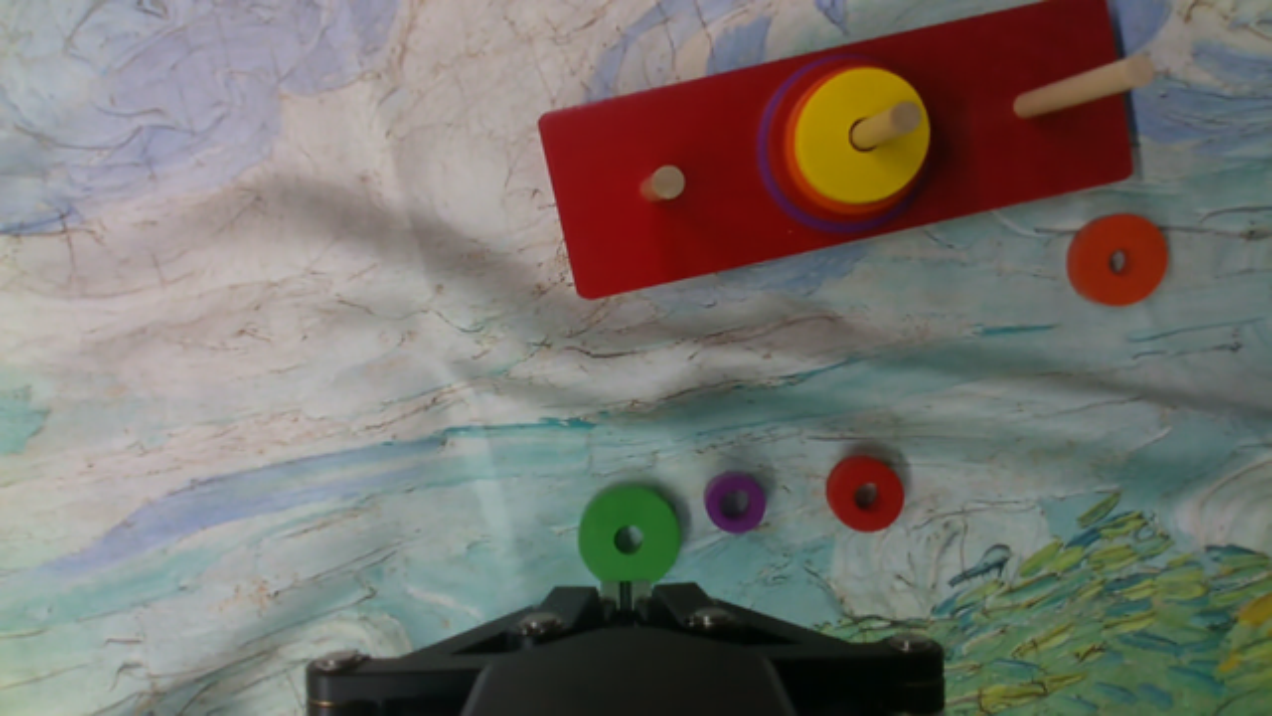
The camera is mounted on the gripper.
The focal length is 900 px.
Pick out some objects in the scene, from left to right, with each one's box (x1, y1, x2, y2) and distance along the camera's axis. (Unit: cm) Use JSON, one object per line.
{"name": "red wooden peg board", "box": [539, 0, 1133, 298], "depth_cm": 28.4}
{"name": "green ring", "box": [578, 485, 682, 583], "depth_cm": 29.4}
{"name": "purple ring", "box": [704, 471, 767, 533], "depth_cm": 29.5}
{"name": "purple ring", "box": [757, 54, 926, 235], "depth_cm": 27.7}
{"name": "red ring", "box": [765, 58, 916, 221], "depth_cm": 26.7}
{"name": "yellow ring", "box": [793, 68, 930, 205], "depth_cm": 25.3}
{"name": "red ring", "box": [827, 455, 904, 533], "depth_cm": 29.6}
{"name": "orange ring", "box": [1067, 215, 1169, 306], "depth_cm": 29.3}

